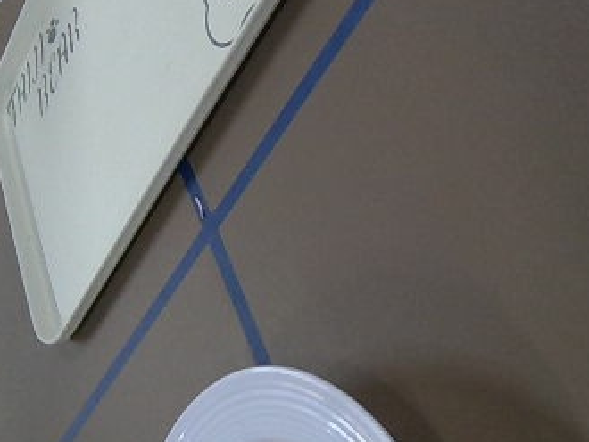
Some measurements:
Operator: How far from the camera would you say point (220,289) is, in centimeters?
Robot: ~42.6cm
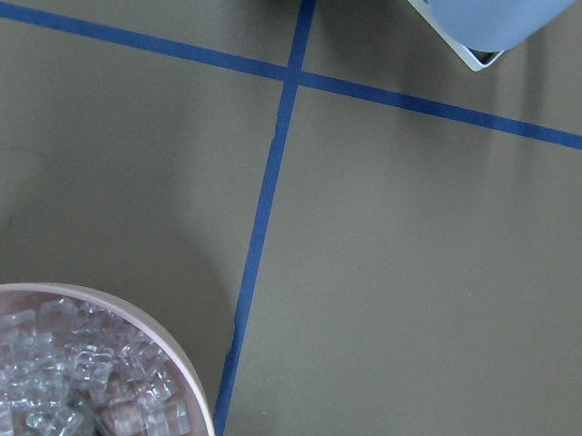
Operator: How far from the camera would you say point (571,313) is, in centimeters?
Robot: ~37.9cm
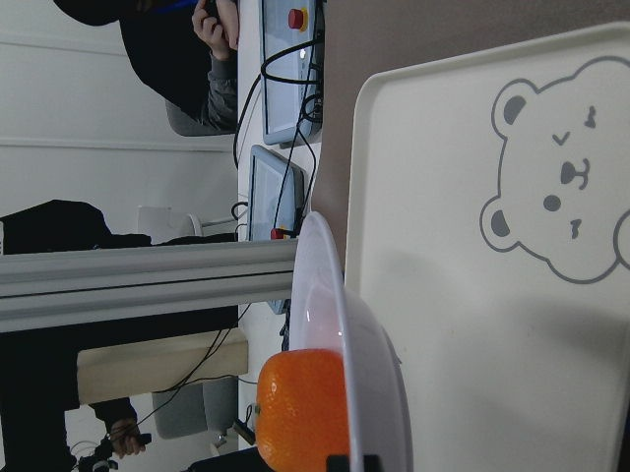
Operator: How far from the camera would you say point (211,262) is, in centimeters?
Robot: ~45.5cm
